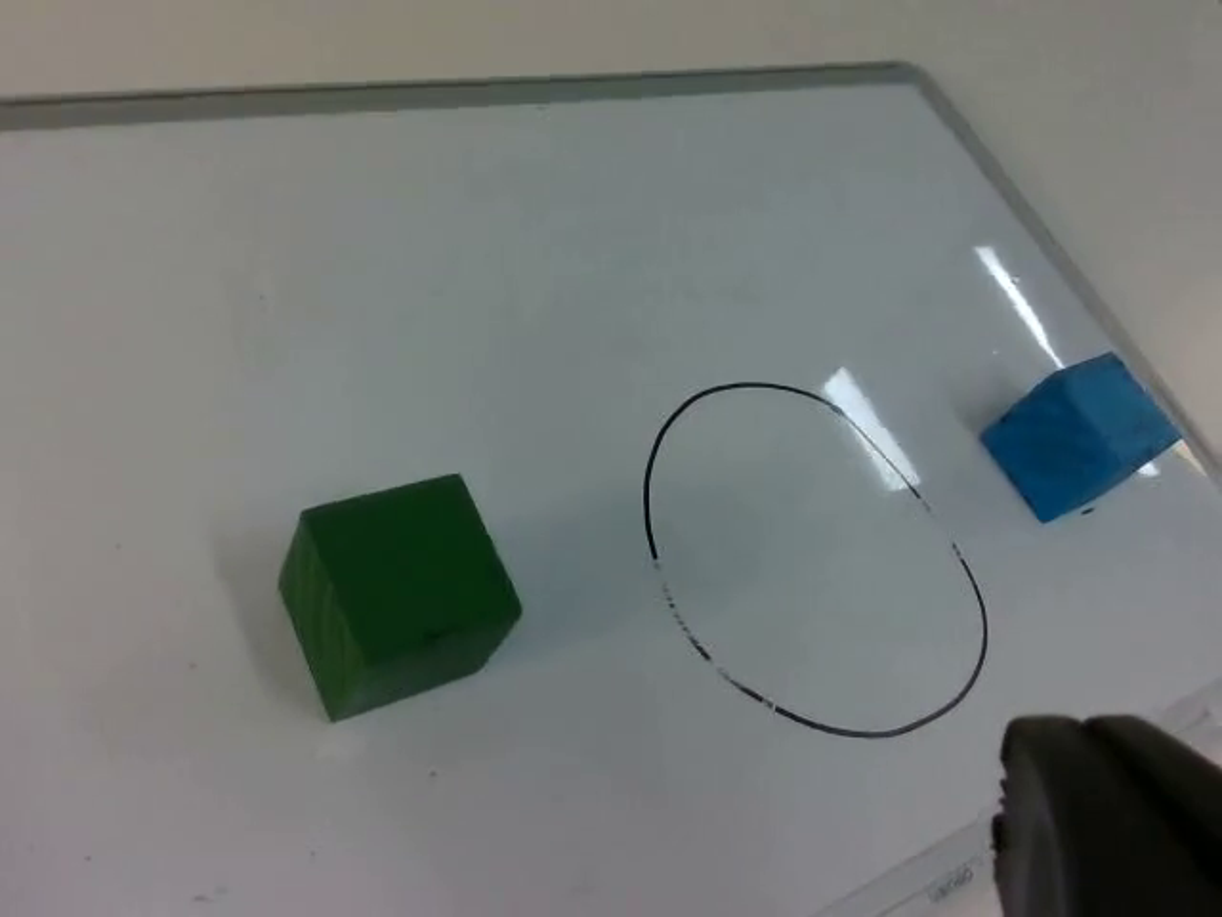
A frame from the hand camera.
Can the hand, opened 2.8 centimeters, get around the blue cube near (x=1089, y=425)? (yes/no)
no

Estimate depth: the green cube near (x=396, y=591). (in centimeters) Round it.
Approximately 32 centimeters.

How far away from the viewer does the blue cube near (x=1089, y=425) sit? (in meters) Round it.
That's 0.50 meters.

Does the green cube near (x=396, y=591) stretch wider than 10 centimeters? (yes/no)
no

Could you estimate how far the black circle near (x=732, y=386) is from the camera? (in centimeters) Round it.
It's roughly 50 centimeters from the lens.

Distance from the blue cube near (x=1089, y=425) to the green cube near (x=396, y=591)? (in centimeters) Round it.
That's roughly 32 centimeters.

